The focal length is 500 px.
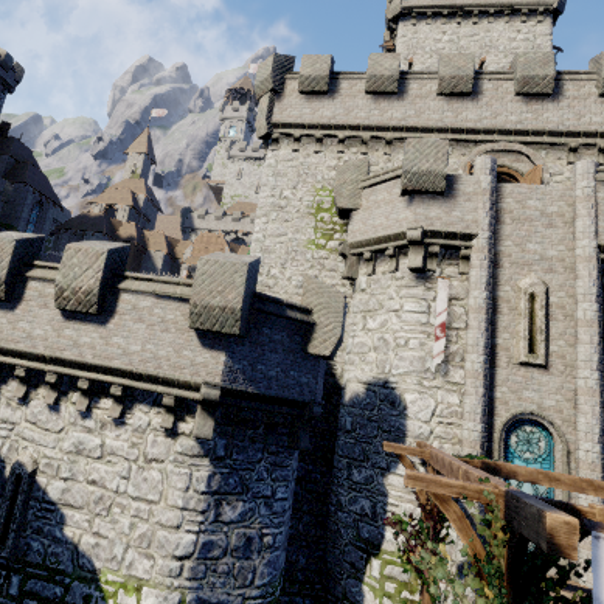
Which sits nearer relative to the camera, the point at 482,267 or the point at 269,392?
the point at 269,392

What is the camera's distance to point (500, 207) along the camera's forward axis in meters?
17.3

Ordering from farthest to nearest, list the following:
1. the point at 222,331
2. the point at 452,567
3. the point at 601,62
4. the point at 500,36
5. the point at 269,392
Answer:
the point at 500,36 → the point at 601,62 → the point at 452,567 → the point at 269,392 → the point at 222,331

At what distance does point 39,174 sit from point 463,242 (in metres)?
50.0

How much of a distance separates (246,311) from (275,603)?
824 centimetres

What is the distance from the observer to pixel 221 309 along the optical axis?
1225 centimetres

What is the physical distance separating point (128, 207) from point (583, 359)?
6108cm

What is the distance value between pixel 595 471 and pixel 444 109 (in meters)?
14.3

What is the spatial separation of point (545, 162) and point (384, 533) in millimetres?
15286

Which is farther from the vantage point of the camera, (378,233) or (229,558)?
(378,233)

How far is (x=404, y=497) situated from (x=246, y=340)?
704 cm

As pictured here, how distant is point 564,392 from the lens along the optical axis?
16031 millimetres

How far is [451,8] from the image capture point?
34514mm

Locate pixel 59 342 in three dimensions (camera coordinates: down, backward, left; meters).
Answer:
(1.12, -13.14, 6.70)

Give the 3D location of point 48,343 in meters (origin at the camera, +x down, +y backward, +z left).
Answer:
(1.17, -13.16, 7.03)

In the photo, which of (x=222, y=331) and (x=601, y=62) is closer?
(x=222, y=331)

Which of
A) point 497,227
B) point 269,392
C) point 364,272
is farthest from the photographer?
point 364,272

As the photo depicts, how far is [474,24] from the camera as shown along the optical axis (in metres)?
34.5

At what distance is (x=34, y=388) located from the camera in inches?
530

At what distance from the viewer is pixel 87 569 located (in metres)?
12.4

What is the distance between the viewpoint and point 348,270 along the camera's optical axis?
19.2m

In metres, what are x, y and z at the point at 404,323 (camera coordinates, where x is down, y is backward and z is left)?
(0.63, -17.07, -3.26)

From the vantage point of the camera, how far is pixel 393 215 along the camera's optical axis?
17779 mm
